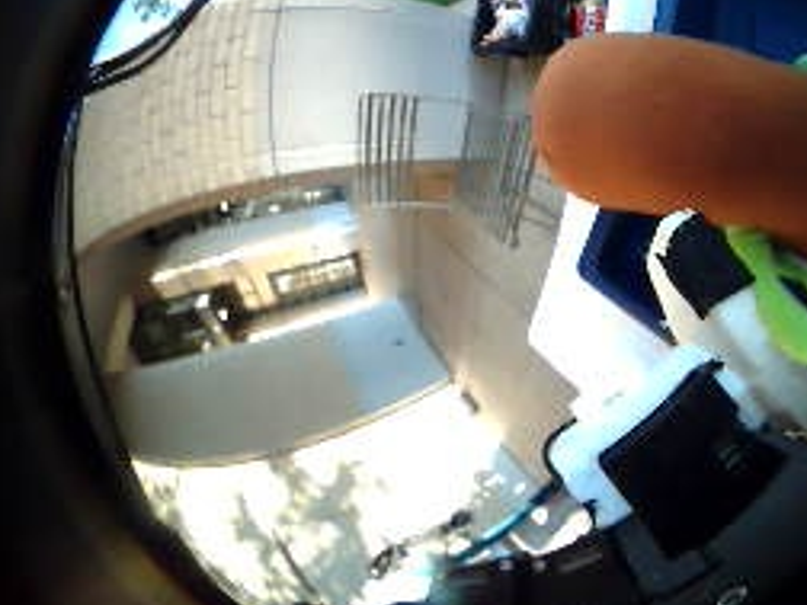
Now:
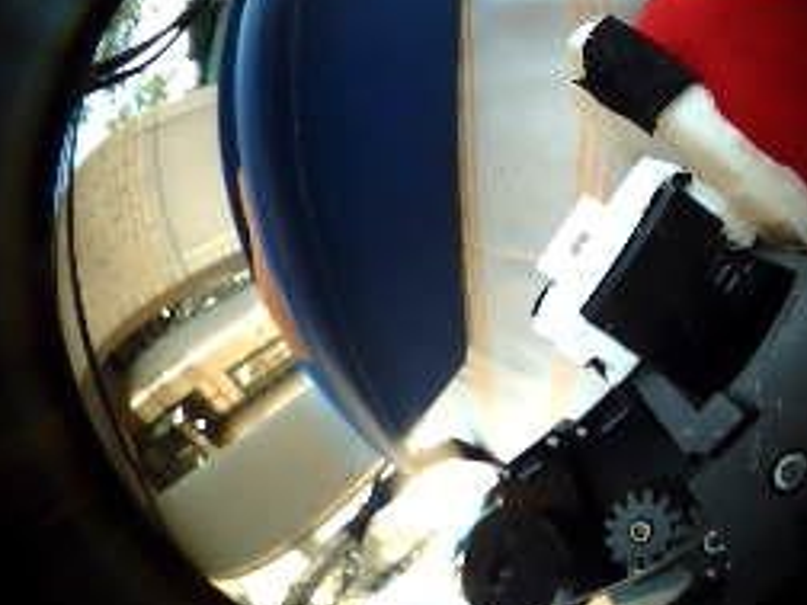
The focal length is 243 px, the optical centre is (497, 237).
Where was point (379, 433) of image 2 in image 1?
moved
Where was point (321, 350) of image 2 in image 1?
moved
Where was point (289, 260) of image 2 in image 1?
moved
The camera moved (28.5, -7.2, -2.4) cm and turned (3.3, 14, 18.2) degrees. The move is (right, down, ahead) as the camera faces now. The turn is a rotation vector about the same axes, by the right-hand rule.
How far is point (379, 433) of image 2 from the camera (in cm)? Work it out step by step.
Match in image 1: it moved, so can't triangulate
Depth ≈ 8.3 cm
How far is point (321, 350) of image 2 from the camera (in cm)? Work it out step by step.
Match in image 1: it moved, so can't triangulate
Depth ≈ 6.0 cm
